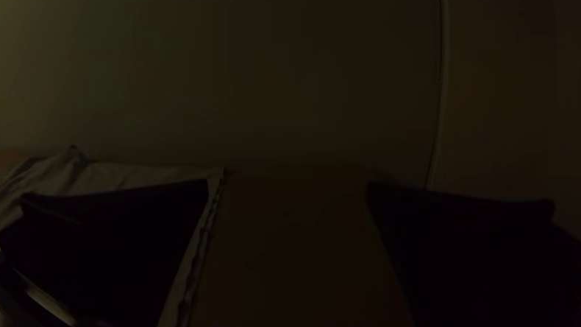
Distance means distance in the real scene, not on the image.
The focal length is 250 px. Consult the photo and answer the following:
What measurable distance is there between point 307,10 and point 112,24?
1.572ft

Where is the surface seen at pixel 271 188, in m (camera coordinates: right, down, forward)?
(-0.036, 0.046, 0.467)

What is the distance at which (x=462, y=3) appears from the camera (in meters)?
0.468

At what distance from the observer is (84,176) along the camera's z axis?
1.380ft

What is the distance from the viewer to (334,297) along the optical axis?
23.1 centimetres

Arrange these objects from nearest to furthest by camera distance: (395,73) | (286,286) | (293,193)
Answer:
1. (286,286)
2. (293,193)
3. (395,73)

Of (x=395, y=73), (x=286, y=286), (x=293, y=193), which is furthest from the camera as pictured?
(x=395, y=73)

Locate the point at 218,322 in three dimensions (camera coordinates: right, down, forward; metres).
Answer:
(-0.065, 0.150, 0.194)

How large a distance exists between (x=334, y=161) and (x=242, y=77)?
11.97 inches

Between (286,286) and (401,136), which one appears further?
(401,136)

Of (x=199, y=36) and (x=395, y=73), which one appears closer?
(x=199, y=36)

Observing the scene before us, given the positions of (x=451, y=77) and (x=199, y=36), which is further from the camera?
(x=451, y=77)

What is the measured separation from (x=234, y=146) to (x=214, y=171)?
9.5 centimetres

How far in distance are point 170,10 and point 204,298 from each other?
0.556 m

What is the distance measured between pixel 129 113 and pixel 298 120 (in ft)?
1.363

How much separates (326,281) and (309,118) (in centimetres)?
40.4

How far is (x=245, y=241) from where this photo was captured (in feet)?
1.040

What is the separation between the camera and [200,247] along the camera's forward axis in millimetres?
292

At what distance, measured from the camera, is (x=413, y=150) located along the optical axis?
0.663 meters

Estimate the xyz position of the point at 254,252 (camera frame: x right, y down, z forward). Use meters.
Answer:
(-0.043, 0.111, 0.298)

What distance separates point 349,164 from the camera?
592 mm

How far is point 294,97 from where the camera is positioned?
55.9cm

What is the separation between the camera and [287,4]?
47.8 cm
